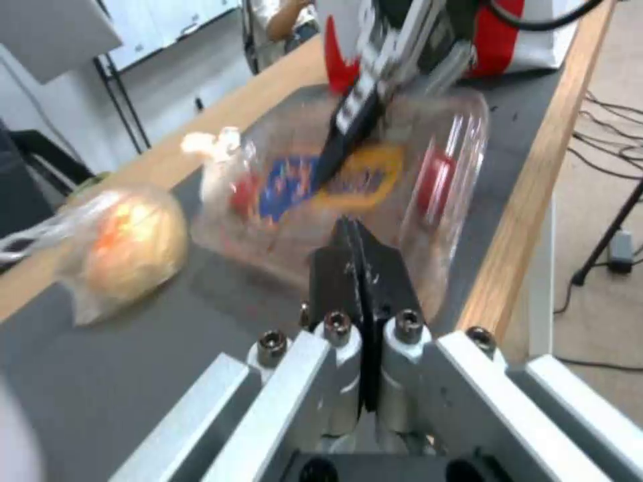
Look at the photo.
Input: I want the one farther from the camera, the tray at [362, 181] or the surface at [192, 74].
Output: The surface at [192, 74].
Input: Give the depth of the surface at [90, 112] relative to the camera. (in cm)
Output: Roughly 239.6 cm.
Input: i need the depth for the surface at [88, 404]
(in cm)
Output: Roughly 21.1 cm.
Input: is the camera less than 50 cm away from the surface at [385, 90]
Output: Yep.
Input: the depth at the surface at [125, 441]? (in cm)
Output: Roughly 18.3 cm.
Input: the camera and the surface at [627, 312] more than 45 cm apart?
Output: Yep.
